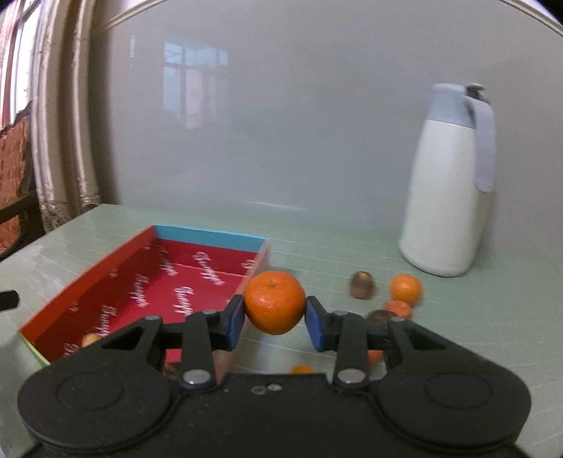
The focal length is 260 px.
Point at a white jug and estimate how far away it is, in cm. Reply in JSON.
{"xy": [452, 178], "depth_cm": 27.2}
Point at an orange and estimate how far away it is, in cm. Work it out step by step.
Pixel: (274, 296)
Edges: (274, 271), (274, 334)
Size in pixels = 334 − 271 = 63 px
Real size ≈ 3.2 cm
Distance = focal length × real size ÷ size in pixels = 260 × 3.2 ÷ 63 = 13.2 cm
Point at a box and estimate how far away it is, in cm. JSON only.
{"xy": [172, 272], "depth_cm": 33.5}
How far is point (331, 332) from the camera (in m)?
0.092
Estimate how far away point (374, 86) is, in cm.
36.7
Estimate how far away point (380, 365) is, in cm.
18.8
